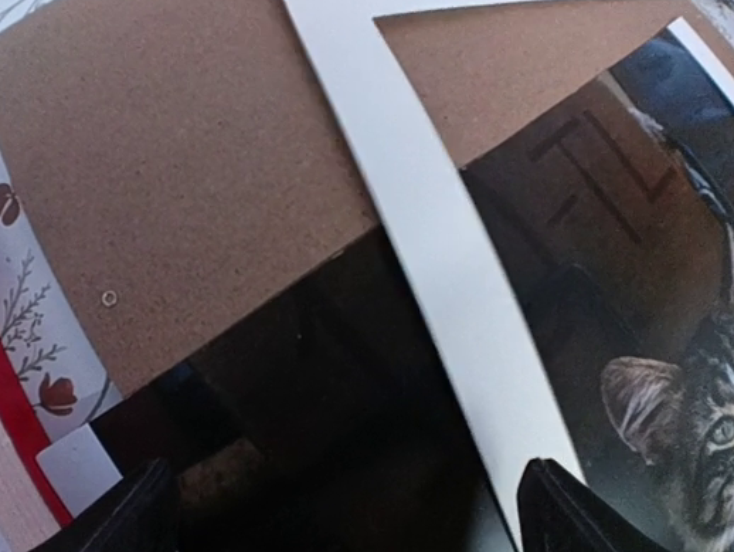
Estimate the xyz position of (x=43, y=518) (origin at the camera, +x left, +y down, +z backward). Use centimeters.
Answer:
(7.2, 5.6, -8.3)

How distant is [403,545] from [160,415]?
0.217 feet

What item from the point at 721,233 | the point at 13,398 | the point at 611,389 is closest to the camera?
the point at 13,398

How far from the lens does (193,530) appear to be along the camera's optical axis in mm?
99

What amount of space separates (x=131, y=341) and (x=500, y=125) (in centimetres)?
12.3

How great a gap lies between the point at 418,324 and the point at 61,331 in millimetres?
94

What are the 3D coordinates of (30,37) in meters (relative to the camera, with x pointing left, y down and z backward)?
(0.117, -0.081, -0.125)

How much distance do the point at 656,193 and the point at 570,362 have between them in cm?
7.2

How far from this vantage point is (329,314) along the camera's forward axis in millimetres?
118

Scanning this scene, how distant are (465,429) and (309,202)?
7.1cm

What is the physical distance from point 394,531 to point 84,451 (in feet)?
0.253

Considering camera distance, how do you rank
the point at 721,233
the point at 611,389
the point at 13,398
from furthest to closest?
the point at 721,233 > the point at 611,389 > the point at 13,398

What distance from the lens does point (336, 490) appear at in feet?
0.352

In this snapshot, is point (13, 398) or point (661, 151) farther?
point (661, 151)

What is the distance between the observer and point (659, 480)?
0.120 metres

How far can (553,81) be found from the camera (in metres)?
0.152

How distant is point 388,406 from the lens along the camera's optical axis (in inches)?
4.50

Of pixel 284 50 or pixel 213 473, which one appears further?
pixel 284 50

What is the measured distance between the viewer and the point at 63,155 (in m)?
0.116

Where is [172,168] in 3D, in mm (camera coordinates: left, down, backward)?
(53, -29, -121)

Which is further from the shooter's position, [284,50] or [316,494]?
[284,50]

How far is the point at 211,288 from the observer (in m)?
0.115

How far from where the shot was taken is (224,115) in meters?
0.128
